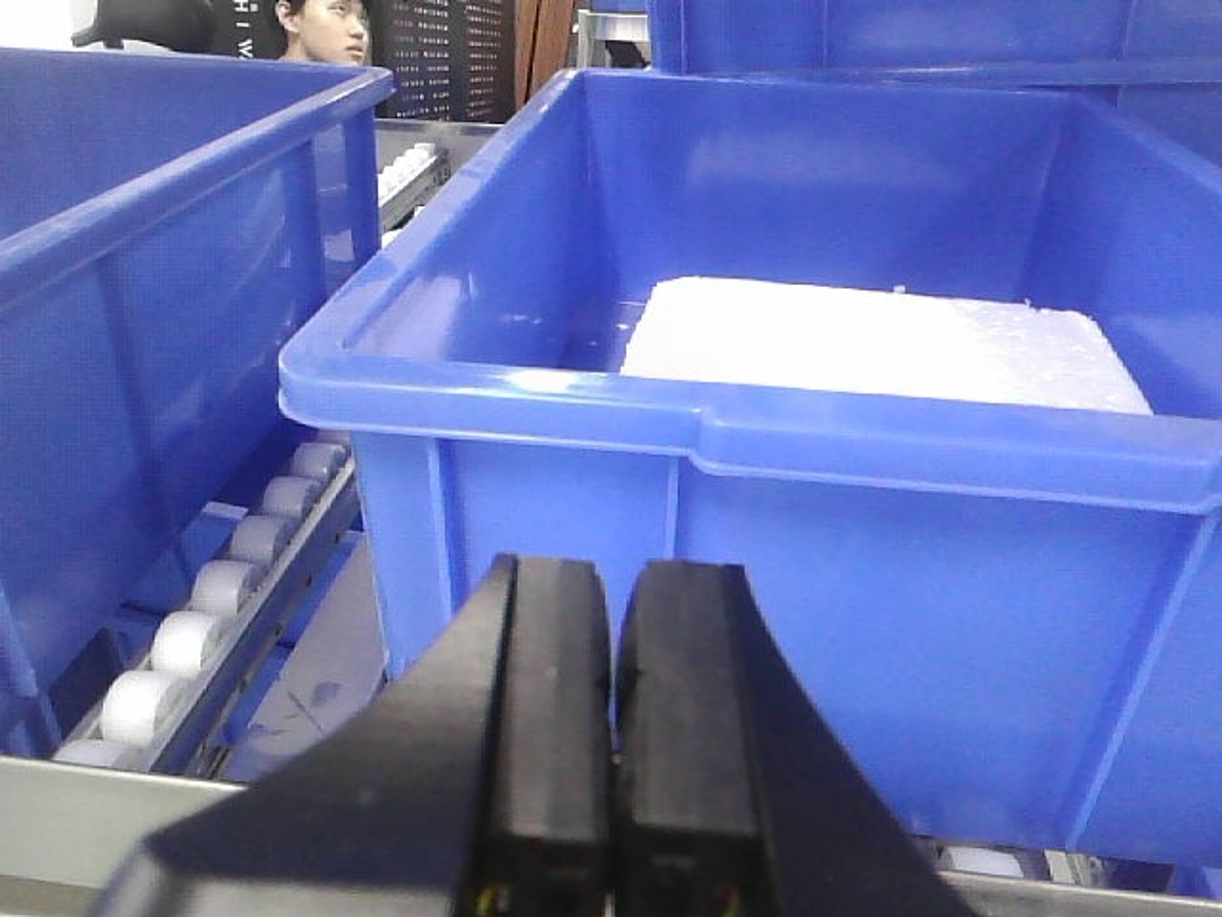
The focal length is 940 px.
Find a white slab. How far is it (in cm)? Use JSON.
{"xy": [879, 346], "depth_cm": 48.9}
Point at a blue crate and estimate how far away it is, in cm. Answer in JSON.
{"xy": [804, 516], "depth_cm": 26.2}
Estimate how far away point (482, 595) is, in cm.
10.3
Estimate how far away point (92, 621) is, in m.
0.393
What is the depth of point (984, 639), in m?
0.277
